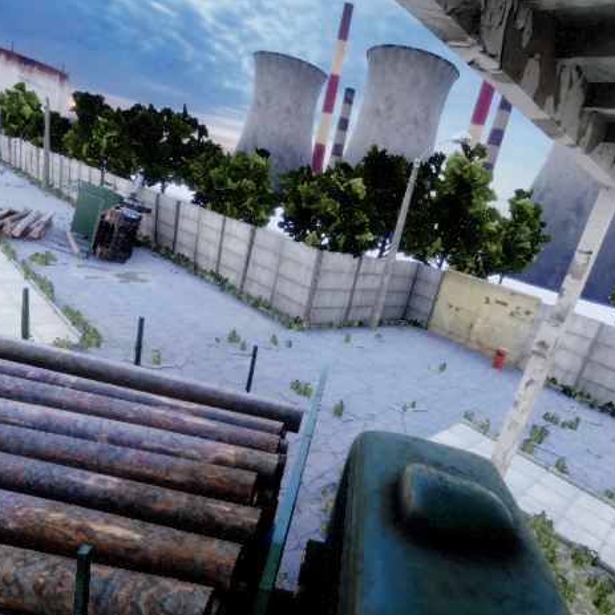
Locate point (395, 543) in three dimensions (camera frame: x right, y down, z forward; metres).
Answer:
(0.71, 1.89, 3.21)

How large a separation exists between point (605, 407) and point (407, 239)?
44.3ft

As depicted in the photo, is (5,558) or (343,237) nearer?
(5,558)

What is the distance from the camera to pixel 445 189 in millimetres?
25892

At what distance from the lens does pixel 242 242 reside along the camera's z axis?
24.8m

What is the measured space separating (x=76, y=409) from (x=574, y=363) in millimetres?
21683

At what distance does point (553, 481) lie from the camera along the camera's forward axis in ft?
37.7

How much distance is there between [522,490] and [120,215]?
22870 mm

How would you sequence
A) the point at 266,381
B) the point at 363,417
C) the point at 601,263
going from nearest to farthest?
the point at 363,417
the point at 266,381
the point at 601,263

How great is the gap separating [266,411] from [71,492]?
221cm

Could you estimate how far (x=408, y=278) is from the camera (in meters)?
25.9

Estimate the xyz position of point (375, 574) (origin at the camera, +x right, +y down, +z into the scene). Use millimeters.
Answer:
(500, 1949, 2922)

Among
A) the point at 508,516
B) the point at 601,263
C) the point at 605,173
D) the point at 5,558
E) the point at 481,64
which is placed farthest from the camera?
the point at 601,263

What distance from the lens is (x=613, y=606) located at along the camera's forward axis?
711 centimetres

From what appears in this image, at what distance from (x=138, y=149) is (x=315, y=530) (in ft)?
120

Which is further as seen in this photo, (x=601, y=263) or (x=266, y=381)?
(x=601, y=263)

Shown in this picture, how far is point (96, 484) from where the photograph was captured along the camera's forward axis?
11.2ft

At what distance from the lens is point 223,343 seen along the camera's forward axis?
16.7m

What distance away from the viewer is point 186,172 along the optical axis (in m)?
36.5

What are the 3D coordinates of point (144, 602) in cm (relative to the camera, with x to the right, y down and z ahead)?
(-97, 178, 252)

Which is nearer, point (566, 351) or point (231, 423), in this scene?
point (231, 423)

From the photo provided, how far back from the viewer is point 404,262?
82.1ft

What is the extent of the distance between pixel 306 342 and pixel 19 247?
16420mm
